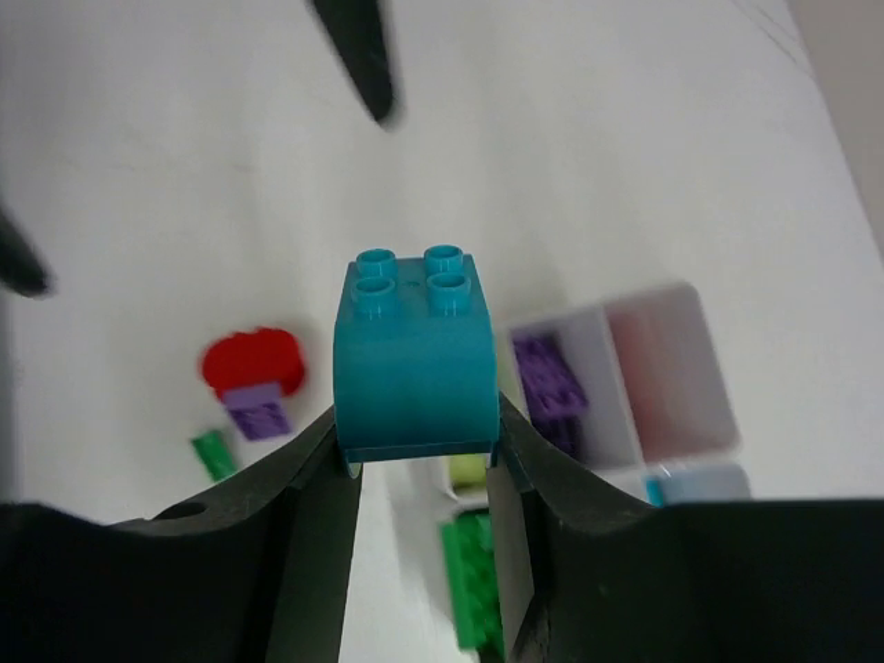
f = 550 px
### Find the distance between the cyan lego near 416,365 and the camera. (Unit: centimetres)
Its depth is about 10.9 centimetres.

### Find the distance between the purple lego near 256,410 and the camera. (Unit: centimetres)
Its depth is about 32.4 centimetres.

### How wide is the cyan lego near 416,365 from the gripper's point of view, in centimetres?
Approximately 3.2 centimetres.

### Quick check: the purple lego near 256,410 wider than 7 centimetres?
nope

